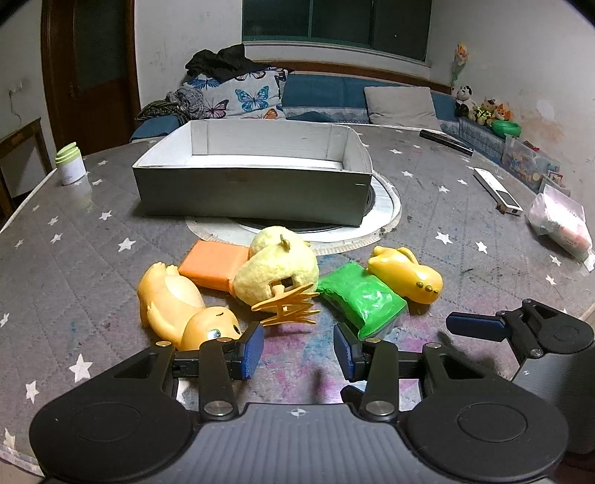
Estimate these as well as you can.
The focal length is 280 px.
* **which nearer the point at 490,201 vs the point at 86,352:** the point at 86,352
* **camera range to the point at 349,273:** 230 millimeters
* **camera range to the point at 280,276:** 192 millimeters
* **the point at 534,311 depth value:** 140 millimeters
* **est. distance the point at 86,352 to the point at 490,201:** 607 millimeters
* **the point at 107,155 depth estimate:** 513 millimeters
